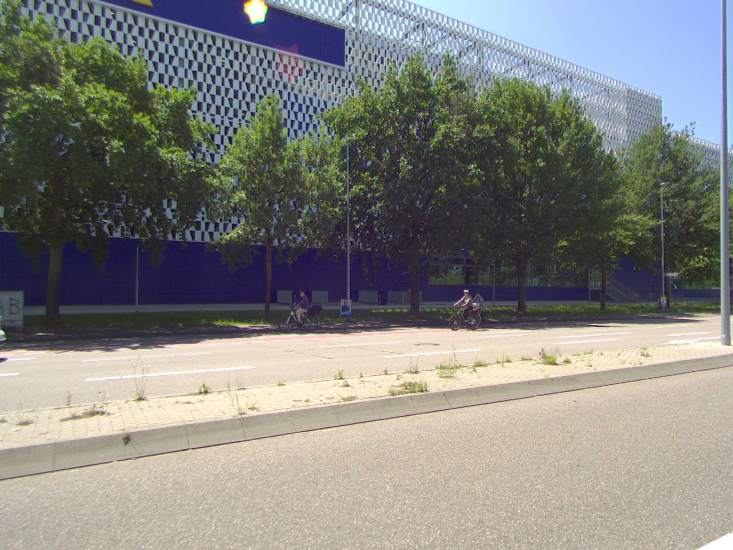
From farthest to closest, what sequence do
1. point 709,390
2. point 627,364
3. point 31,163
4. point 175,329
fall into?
1. point 175,329
2. point 31,163
3. point 627,364
4. point 709,390

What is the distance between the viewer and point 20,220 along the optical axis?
19679mm

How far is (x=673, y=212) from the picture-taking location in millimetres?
43139

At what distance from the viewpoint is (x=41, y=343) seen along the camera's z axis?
14768 millimetres

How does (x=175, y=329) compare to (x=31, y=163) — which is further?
(x=175, y=329)

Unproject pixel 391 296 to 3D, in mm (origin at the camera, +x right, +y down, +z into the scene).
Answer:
(2341, 1941, 46562)

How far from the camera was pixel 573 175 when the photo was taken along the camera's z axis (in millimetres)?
34793

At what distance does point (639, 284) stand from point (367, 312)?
5528 centimetres

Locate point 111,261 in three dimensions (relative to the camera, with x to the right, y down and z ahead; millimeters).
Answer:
(-18476, -906, 34727)

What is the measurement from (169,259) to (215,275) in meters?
3.67

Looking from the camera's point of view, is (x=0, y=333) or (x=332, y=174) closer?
(x=0, y=333)

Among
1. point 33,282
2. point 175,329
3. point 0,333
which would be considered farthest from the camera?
point 33,282

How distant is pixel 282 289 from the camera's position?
39.8 metres

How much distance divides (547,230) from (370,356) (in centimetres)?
2681

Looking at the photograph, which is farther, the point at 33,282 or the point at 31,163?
the point at 33,282

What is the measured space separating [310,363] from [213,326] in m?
13.4

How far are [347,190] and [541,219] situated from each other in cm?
1321

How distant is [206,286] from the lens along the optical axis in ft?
125

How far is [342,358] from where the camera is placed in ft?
33.2

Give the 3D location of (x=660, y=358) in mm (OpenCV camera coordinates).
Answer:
(5150, 1401, 8505)

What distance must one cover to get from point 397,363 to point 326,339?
21.9ft

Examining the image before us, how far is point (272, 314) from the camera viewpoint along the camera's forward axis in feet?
94.0

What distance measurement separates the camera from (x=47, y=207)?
2120cm
